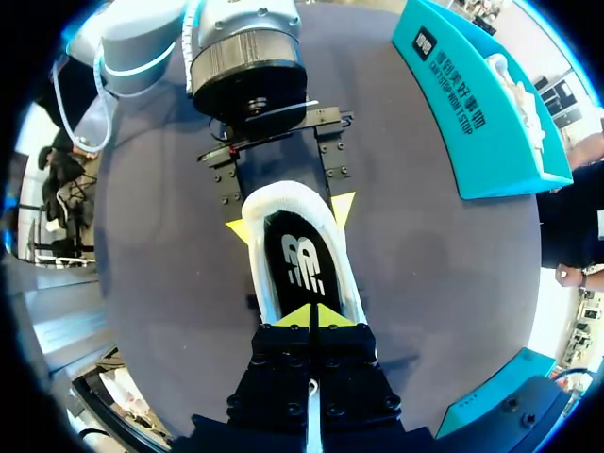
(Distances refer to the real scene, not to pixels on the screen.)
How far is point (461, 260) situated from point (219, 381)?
38.8 cm

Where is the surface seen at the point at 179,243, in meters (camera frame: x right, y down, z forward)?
(-0.171, 0.014, 0.209)

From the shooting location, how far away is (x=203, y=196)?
0.702 feet

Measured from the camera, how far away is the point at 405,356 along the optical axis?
0.214 m

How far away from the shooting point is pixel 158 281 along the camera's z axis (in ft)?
0.670

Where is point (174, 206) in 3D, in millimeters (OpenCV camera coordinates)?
(-185, -34, 211)

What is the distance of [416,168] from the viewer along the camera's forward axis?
227mm

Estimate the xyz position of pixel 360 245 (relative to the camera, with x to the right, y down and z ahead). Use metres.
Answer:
(0.051, 0.016, 0.219)

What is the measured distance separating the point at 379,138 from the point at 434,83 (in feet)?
0.497

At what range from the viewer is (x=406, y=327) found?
216 mm

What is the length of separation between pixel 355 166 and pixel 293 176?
0.073m

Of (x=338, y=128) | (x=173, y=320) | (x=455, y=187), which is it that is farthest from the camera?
(x=455, y=187)

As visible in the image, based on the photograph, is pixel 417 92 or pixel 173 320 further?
pixel 417 92

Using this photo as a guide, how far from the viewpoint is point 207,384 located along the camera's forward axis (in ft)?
0.651

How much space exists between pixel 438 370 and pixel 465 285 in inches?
5.75

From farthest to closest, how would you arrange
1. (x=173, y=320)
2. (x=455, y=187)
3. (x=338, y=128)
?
(x=455, y=187), (x=173, y=320), (x=338, y=128)

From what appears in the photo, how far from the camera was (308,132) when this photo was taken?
0.733 feet

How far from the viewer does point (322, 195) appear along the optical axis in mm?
220

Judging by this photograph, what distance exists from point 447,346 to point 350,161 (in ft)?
1.008

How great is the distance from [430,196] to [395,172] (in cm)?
5.8

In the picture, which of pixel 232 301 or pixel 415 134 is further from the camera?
pixel 415 134

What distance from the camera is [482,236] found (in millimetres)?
228

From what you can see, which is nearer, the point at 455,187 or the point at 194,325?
the point at 194,325
